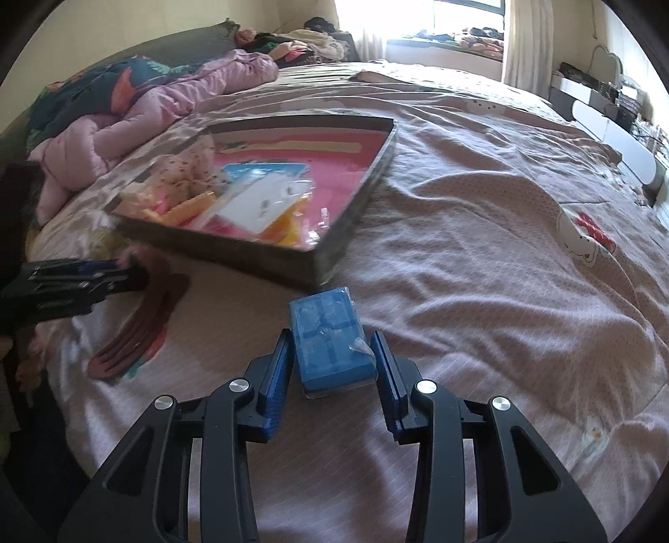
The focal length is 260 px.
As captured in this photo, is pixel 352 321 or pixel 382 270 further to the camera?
pixel 382 270

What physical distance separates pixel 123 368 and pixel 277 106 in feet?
1.776

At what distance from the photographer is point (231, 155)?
1.025 feet

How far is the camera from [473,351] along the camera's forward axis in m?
0.113

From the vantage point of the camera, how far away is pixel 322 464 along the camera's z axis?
9.0cm

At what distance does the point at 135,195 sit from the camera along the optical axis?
21.3 cm

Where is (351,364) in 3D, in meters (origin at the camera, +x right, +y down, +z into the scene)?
(0.007, 0.034, 0.092)

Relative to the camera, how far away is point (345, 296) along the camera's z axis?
0.115m

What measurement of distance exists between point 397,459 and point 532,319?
0.107 metres

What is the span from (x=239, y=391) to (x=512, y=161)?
0.341 meters

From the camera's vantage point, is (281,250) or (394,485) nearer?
(394,485)

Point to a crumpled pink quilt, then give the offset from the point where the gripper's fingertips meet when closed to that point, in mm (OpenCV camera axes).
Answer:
[138, 121], offset (-612, -518, 396)

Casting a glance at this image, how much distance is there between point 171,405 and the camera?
0.199 ft

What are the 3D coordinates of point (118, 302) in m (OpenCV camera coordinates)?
(-0.180, 0.024, 0.160)

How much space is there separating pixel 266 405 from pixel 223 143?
41.1cm

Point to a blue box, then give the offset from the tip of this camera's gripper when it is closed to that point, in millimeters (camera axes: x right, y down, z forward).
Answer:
(330, 338), offset (-2, -11, -29)

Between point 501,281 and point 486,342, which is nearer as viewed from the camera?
point 486,342

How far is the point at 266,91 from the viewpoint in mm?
579

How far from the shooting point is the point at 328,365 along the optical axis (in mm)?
93
